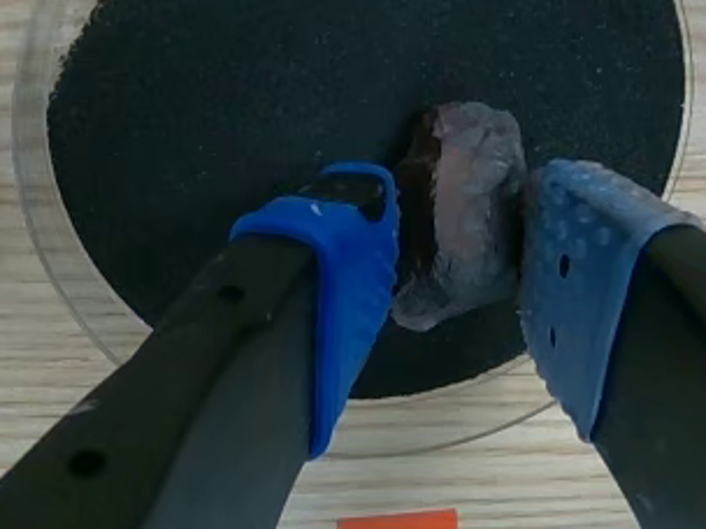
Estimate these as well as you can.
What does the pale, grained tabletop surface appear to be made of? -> Wood or wood-effect laminate
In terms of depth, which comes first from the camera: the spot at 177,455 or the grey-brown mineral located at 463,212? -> the spot at 177,455
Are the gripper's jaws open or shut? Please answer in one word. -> Open
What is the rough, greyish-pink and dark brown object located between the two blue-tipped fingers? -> It appears to be a piece of rock or mineral.
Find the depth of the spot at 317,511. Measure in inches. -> approximately 6.0 inches
